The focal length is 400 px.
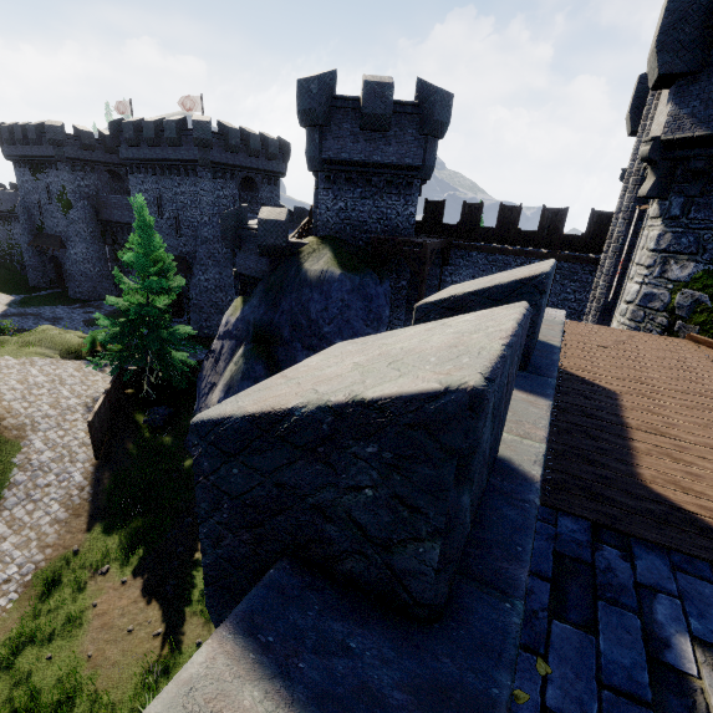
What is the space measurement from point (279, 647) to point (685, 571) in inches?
135

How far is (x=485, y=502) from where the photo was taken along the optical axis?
211cm

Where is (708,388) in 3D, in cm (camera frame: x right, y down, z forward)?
(584, 54, 663)

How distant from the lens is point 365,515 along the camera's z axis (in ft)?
4.68

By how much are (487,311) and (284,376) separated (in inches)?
46.3

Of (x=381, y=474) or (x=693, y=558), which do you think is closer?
(x=381, y=474)

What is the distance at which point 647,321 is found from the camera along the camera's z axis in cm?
1096

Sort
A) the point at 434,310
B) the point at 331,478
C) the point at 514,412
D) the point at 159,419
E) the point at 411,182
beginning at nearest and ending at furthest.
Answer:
the point at 331,478
the point at 514,412
the point at 434,310
the point at 411,182
the point at 159,419

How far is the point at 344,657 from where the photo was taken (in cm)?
133

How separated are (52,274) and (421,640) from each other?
59.8 meters

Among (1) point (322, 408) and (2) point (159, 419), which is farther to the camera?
(2) point (159, 419)

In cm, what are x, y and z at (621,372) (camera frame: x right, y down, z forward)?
(468, 29, 706)

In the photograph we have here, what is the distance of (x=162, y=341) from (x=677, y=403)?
23.0 meters

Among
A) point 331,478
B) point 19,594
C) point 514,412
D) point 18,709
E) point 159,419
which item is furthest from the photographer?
point 159,419

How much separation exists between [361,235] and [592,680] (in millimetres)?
20003

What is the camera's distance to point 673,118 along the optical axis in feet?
31.9

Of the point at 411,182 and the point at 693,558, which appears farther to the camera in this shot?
the point at 411,182

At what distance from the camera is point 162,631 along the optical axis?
11.9 metres

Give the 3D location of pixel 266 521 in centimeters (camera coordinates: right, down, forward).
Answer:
(-39, 71, 170)

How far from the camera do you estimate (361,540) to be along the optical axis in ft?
4.83

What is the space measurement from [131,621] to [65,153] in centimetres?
4583

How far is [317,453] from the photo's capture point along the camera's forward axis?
1.45 metres

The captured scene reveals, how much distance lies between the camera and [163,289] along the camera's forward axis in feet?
70.2
